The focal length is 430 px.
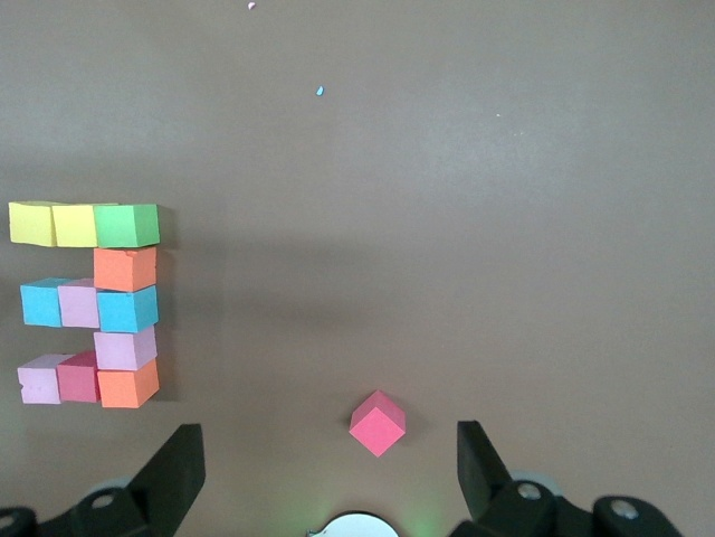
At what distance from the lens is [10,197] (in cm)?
68.0

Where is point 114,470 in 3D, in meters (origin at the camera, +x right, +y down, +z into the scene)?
(-0.436, 0.355, 0.760)

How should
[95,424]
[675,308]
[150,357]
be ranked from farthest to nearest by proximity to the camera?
[95,424] > [150,357] > [675,308]

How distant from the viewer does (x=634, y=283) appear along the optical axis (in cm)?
61.9

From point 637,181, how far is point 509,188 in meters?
0.173

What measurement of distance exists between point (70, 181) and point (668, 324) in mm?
927

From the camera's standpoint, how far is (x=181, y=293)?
68.6cm

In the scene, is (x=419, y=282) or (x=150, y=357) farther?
(x=150, y=357)

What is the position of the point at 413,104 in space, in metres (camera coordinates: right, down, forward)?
(0.075, -0.230, 0.599)

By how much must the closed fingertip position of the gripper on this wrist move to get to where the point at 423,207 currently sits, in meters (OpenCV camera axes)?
(0.103, -0.150, 0.462)

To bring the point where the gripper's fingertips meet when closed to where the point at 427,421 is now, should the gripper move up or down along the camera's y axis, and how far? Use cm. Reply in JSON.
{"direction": "down", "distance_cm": 18.1}

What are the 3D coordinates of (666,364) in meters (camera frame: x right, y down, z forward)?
(0.456, 0.140, 0.637)

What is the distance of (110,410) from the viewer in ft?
2.421

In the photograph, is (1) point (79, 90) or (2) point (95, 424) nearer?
(1) point (79, 90)

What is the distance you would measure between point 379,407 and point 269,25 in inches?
22.27

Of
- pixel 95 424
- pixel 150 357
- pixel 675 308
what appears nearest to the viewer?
pixel 675 308

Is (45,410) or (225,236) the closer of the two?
(225,236)

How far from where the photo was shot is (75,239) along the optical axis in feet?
2.008

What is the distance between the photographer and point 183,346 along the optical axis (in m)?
0.702

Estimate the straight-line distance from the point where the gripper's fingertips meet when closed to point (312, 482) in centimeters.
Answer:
64.4

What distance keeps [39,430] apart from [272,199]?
1.957 feet

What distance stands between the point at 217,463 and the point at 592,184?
0.741 meters

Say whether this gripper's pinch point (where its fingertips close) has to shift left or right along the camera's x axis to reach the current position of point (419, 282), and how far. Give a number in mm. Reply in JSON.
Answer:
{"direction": "right", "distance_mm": 99}

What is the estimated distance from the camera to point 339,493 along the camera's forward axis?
0.730m

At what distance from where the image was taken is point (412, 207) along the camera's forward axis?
62.7 centimetres

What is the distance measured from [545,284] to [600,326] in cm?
10.4

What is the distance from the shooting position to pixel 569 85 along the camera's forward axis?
0.576 m
